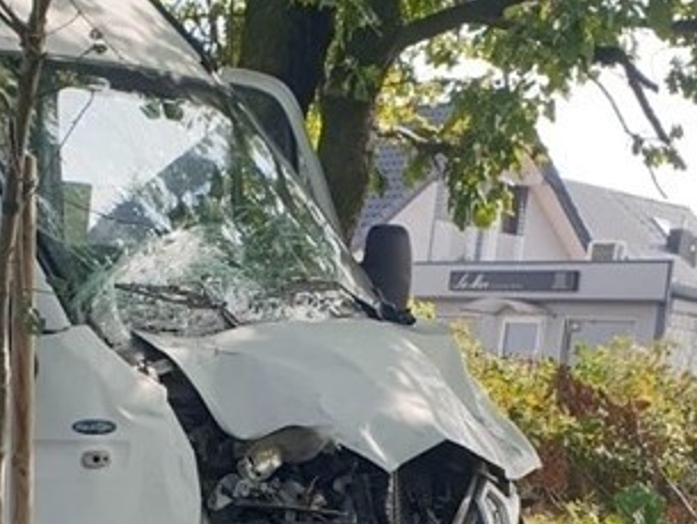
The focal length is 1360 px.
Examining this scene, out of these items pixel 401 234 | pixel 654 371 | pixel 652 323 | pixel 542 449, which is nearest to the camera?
pixel 401 234

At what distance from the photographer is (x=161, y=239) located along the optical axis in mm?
4331

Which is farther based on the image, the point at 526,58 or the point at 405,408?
the point at 526,58

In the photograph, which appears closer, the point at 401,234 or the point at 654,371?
the point at 401,234

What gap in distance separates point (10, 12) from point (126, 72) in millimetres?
1719

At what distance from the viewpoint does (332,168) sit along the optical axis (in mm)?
8433

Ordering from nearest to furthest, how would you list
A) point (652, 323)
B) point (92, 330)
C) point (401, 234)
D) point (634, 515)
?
point (634, 515)
point (92, 330)
point (401, 234)
point (652, 323)

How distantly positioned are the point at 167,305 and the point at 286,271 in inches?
26.7

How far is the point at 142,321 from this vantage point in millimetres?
4040

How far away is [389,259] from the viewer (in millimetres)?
5965

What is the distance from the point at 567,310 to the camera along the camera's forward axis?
3220 cm

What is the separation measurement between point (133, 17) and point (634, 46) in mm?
3991

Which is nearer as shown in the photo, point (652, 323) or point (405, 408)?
point (405, 408)

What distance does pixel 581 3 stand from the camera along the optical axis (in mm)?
6592

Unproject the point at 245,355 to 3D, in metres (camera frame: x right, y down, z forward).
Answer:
(-0.30, 0.28, 4.01)

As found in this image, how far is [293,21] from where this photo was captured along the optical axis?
8121mm

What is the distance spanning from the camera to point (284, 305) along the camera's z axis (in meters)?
4.56

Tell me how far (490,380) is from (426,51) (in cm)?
311

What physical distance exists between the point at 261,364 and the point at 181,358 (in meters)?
0.24

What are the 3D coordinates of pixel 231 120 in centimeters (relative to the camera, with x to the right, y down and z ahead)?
(-43, -53, 506)

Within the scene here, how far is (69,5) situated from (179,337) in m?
1.28

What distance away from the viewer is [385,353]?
439 centimetres

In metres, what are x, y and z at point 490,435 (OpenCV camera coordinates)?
(0.49, 0.61, 4.80)
